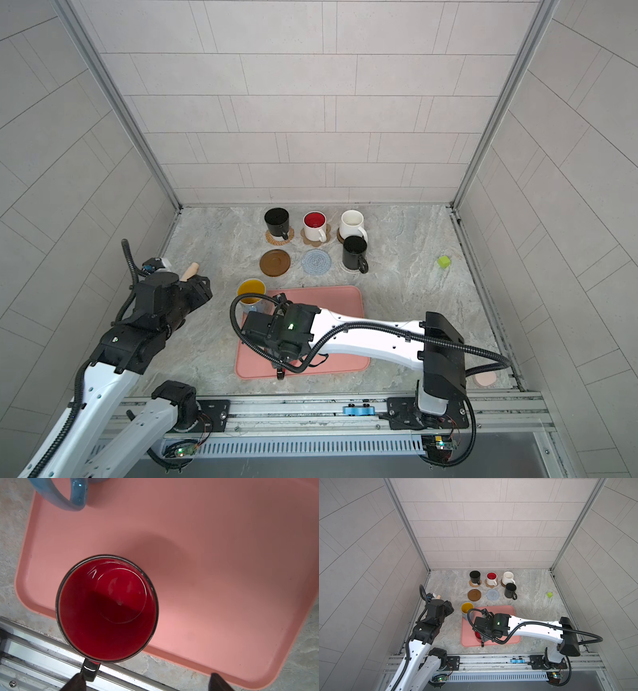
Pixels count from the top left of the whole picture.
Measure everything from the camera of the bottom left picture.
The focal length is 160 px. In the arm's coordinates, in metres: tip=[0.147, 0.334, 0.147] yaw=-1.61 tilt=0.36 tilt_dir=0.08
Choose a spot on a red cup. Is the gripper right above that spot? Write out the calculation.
Red cup: at (106, 608)
Spot straight below the gripper: (144, 646)
Offset right in the picture: about -0.054 m
Offset up in the picture: about 0.015 m
Picture right, in the arm's axes = (cos(yaw), sin(yaw)) = (cos(-1.61), sin(-1.61)) = (-0.039, -0.999)
Picture up, in the arm's axes = (-sin(yaw), cos(yaw)) = (0.999, -0.039)
Move = offset right * picture right + offset up * picture up = -0.054 * (-0.039, -0.999) + 0.015 * (0.999, -0.039) = (0.017, 0.053) m
Goal = tip + move = (0.147, 0.334) + (0.017, 0.053) = (0.164, 0.387) m
Distance to move = sqrt(0.017^2 + 0.053^2) = 0.056 m
Lined up (within 0.02 m)? 0.056 >= 0.02, so no
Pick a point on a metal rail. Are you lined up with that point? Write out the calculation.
Metal rail: at (23, 660)
Spot straight below the gripper: (144, 646)
Offset right in the picture: about -0.189 m
Offset up in the picture: about -0.064 m
Picture right, in the arm's axes = (cos(yaw), sin(yaw)) = (cos(-1.61), sin(-1.61)) = (-0.039, -0.999)
Picture up, in the arm's axes = (-sin(yaw), cos(yaw)) = (0.999, -0.039)
Move = offset right * picture right + offset up * picture up = -0.189 * (-0.039, -0.999) + (-0.064) * (0.999, -0.039) = (-0.057, 0.191) m
Goal = tip + move = (0.147, 0.334) + (-0.057, 0.191) = (0.090, 0.525) m
Distance to move = sqrt((-0.057)^2 + 0.191^2) = 0.199 m
Lined up (within 0.02 m)? 0.199 >= 0.02, so no
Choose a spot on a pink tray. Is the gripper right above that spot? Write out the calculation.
Pink tray: at (243, 538)
Spot straight below the gripper: (144, 646)
Offset right in the picture: about 0.130 m
Offset up in the picture: about 0.104 m
Picture right, in the arm's axes = (cos(yaw), sin(yaw)) = (cos(-1.61), sin(-1.61)) = (-0.039, -0.999)
Picture up, in the arm's axes = (-sin(yaw), cos(yaw)) = (0.999, -0.039)
Move = offset right * picture right + offset up * picture up = 0.130 * (-0.039, -0.999) + 0.104 * (0.999, -0.039) = (0.099, -0.134) m
Goal = tip + move = (0.147, 0.334) + (0.099, -0.134) = (0.246, 0.200) m
Distance to move = sqrt(0.099^2 + (-0.134)^2) = 0.167 m
Lined up (within 0.02 m)? 0.167 >= 0.02, so no
